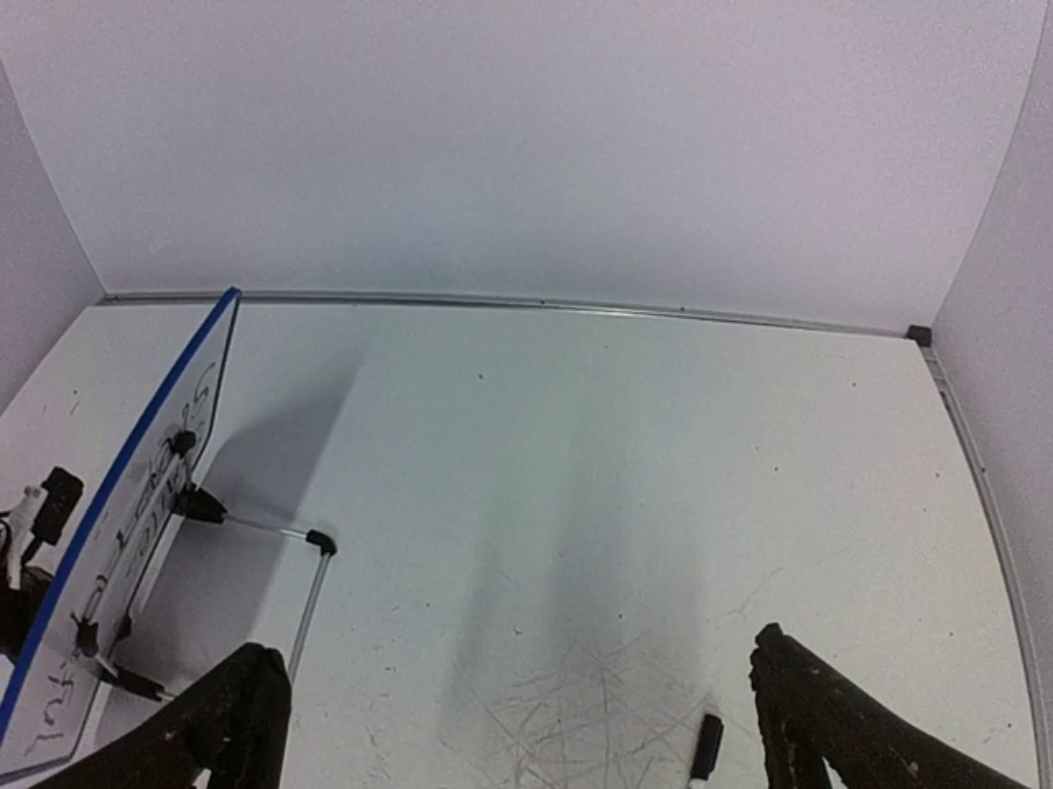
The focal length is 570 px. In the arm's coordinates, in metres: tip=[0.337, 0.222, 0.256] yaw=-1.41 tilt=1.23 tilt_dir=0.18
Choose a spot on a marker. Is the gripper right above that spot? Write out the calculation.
Marker: pixel (711, 732)
Spot straight below the gripper: (549, 787)
Error right in the image ≈ 0.101 m
Error up in the image ≈ 0.025 m
Image right, in the arm's axes = (cos(yaw), sin(yaw)) = (cos(-1.41), sin(-1.41)) = (0.160, -0.987)
Image up, in the arm's axes = (-sin(yaw), cos(yaw)) = (0.987, 0.160)
Move = error right * image right + error up * image up = 0.101 * (0.160, -0.987) + 0.025 * (0.987, 0.160) = (0.041, -0.096) m
Target = tip + move = (0.337, 0.222) + (0.041, -0.096) = (0.378, 0.126) m
Distance to move = sqrt(0.041^2 + (-0.096)^2) = 0.104 m
Lined up (within 0.02 m)? 0.104 >= 0.02, so no
